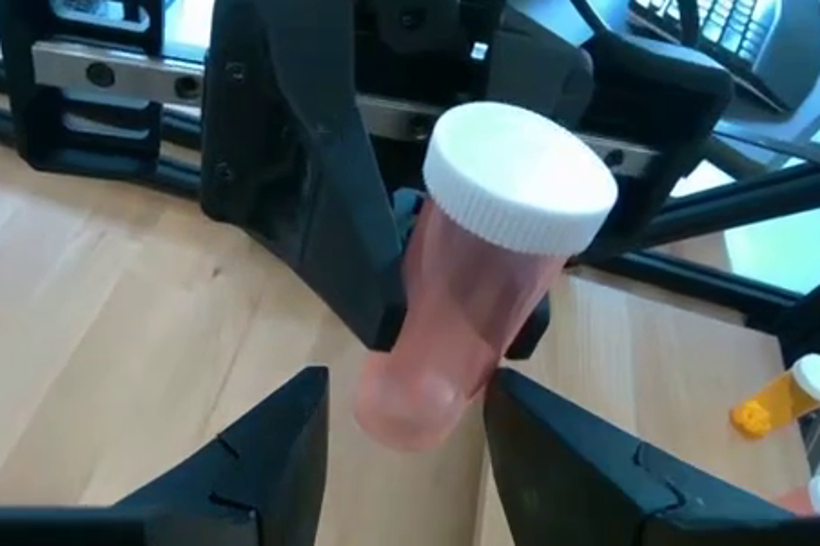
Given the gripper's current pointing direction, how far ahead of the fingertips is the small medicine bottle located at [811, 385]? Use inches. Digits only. 7.2
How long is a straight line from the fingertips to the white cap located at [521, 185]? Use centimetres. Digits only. 4.7
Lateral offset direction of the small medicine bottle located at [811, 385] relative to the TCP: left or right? right
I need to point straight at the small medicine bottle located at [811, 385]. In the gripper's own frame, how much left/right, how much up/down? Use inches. right: 9.4 and down: 3.8
